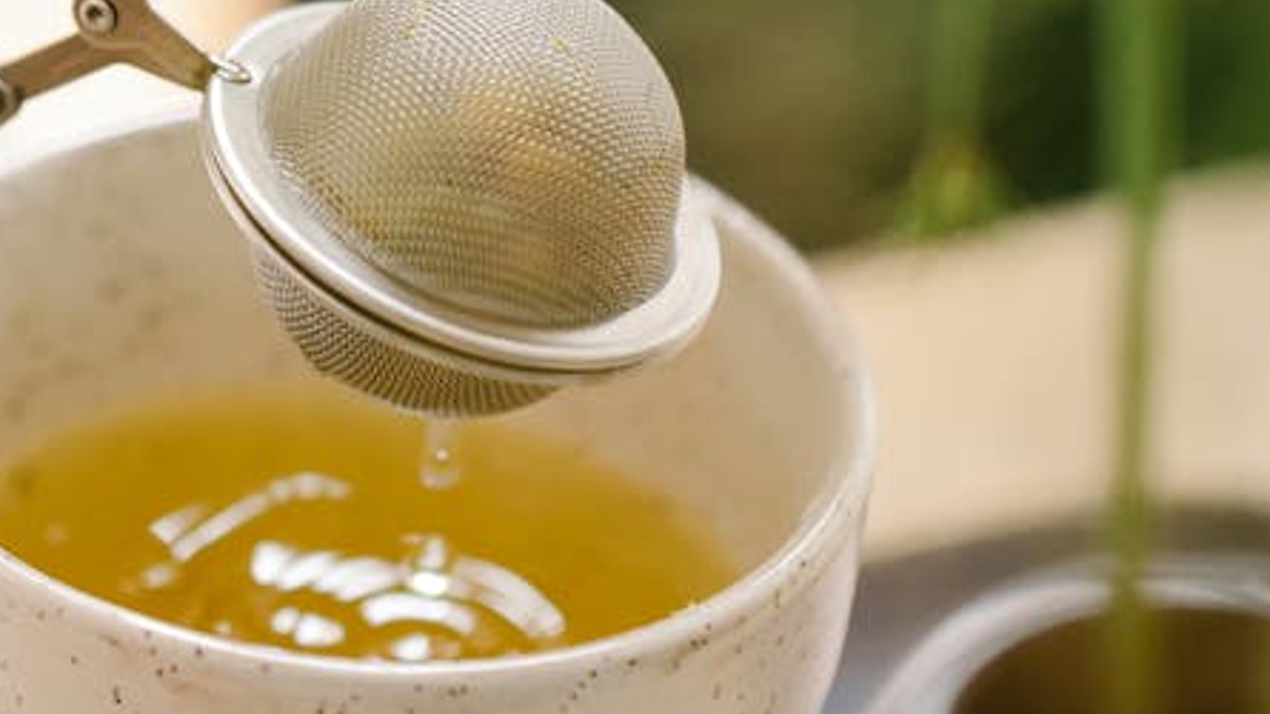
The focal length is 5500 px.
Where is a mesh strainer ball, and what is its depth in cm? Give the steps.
Pixel: (463, 189)
Endpoints: (218, 78), (712, 292)
Span in the image = √((712 − 218)² + (292 − 78)²) = 538 px
True span ≈ 4.9 cm
Distance from the camera = focal length × true span ÷ span in the image = 5500 × 4.9 ÷ 538 = 50.1 cm
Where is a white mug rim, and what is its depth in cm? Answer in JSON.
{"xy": [392, 672], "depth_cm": 44.5}
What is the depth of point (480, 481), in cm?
54.3
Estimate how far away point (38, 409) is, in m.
0.54
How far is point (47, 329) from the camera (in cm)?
53.2
